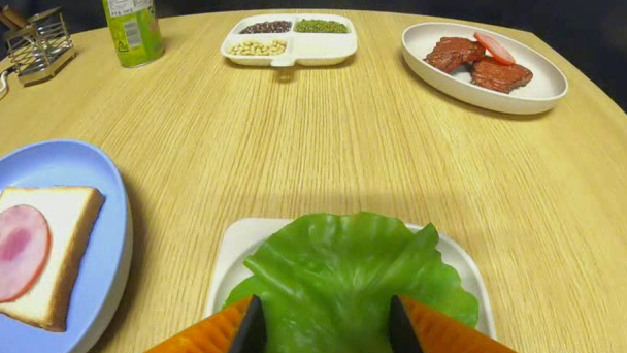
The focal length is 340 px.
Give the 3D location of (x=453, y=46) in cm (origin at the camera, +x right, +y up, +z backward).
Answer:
(15.9, 17.0, -33.8)

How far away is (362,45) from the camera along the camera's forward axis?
405 millimetres

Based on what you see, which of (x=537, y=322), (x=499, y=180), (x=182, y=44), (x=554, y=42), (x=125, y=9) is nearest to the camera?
(x=537, y=322)

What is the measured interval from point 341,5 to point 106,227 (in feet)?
1.92

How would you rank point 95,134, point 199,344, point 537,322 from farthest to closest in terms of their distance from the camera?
point 95,134, point 537,322, point 199,344

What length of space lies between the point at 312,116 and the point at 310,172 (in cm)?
7.6

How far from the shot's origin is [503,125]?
27.5 centimetres

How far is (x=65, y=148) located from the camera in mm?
209

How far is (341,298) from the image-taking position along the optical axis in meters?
0.14

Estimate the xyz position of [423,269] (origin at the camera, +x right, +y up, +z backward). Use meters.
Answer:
(0.054, -0.053, -0.155)

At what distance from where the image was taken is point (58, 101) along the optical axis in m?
0.32

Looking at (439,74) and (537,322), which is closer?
(537,322)

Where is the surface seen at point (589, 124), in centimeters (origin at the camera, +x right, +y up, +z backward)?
(31.0, 6.5, -28.3)

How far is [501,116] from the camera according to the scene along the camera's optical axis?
0.938 ft

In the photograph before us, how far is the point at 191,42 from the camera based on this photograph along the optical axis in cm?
42.4

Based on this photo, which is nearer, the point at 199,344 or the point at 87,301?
the point at 199,344

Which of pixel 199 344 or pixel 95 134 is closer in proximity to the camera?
pixel 199 344

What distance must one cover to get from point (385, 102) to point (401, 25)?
272 mm

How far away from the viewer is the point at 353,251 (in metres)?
0.16

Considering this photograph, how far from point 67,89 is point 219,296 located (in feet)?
1.28

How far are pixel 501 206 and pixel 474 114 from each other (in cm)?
12.6

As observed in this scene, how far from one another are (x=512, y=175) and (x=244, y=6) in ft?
1.96

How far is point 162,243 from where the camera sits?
0.19 metres
